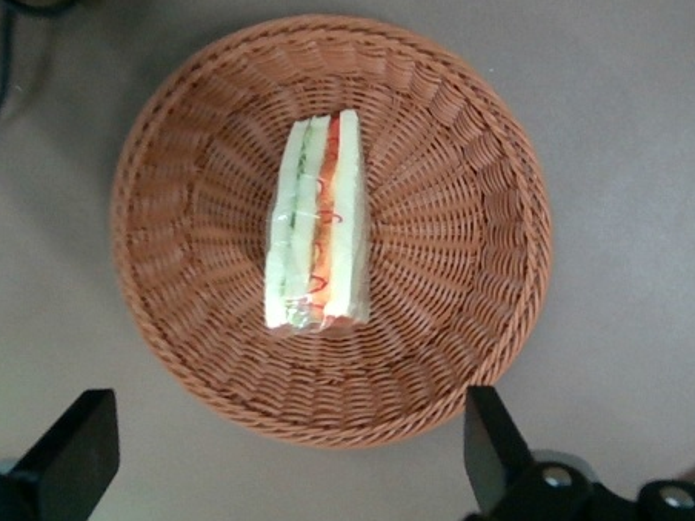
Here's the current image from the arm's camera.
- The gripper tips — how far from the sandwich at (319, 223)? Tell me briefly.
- Straight-line range from the fingertips to the sandwich at (319, 223): 189mm.
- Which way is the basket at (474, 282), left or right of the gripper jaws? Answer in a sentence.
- Compared with the jaws, the basket at (474, 282) is off to the right.
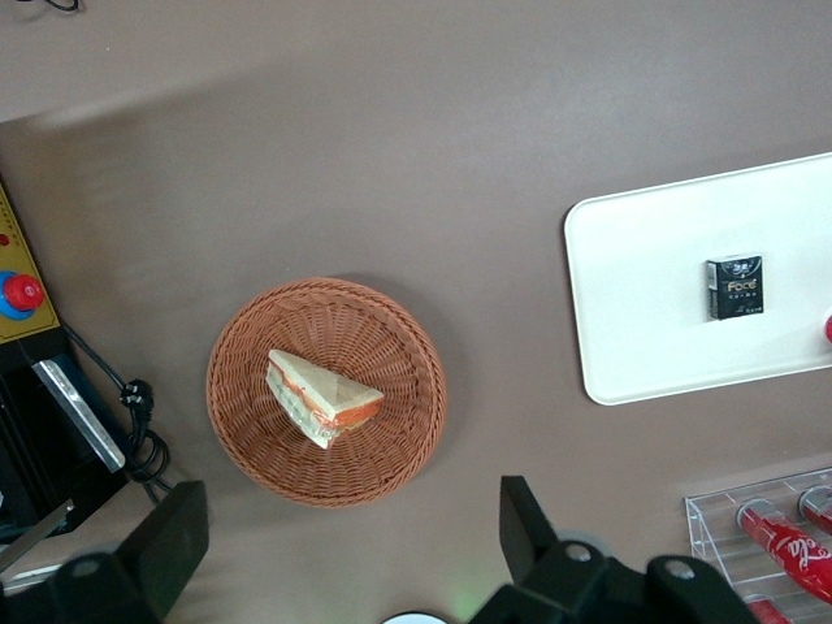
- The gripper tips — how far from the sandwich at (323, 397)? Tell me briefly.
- Straight-line range from the fingertips to the sandwich at (323, 397): 397mm.
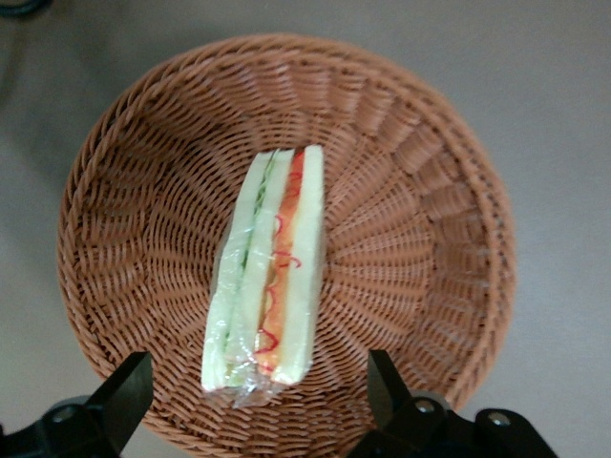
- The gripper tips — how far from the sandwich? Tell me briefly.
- Straight-line range from the fingertips to the sandwich: 43mm.
